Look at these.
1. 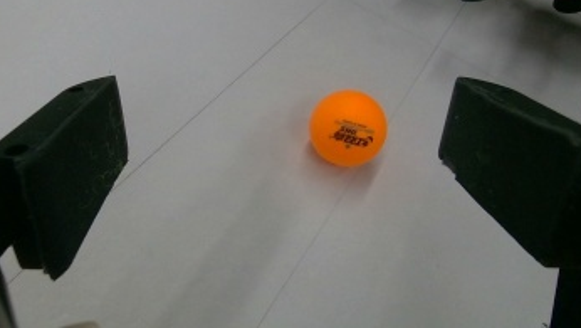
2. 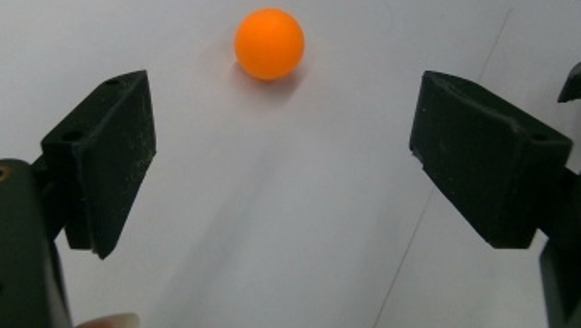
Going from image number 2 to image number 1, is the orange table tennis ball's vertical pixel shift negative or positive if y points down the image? positive
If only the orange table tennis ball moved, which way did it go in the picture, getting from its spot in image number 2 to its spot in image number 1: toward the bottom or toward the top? toward the bottom
